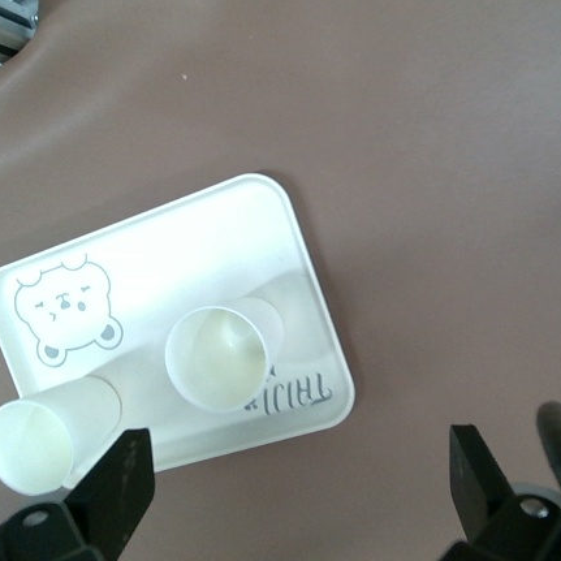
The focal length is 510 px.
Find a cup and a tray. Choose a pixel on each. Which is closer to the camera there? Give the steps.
Cup: at (42, 434), depth ≈ 38.8 cm
Tray: at (221, 242), depth ≈ 42.7 cm
Depths: 38.8 < 42.7
Closer to the camera: cup
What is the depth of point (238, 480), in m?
0.450
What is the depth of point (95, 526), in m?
0.114
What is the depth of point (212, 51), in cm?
41.4
